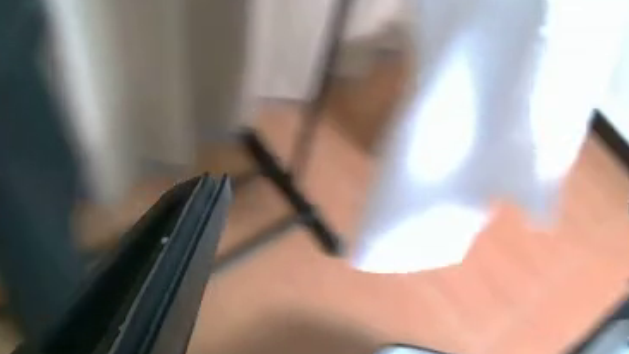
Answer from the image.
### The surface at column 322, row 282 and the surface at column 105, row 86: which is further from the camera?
The surface at column 322, row 282.

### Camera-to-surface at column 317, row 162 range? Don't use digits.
Five feet.

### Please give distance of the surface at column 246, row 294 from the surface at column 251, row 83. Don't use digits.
Two feet.

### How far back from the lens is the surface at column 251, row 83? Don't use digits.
Five feet.

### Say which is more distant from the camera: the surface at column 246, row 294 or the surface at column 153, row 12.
The surface at column 246, row 294.

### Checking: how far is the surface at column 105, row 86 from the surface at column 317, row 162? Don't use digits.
Two feet.

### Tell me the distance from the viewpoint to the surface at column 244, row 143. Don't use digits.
Five feet.

